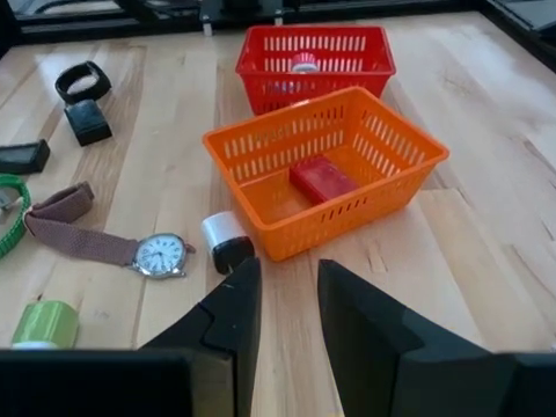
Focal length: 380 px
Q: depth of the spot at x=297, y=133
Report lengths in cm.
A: That's 33.7 centimeters.
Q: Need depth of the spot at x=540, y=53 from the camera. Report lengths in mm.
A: 487 millimeters, roughly.
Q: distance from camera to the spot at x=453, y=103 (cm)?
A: It's roughly 42.7 centimeters from the lens.
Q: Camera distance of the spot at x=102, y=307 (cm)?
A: Roughly 25.6 centimeters from the viewpoint.
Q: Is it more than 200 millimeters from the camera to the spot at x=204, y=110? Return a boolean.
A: true
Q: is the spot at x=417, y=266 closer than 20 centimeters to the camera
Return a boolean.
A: false
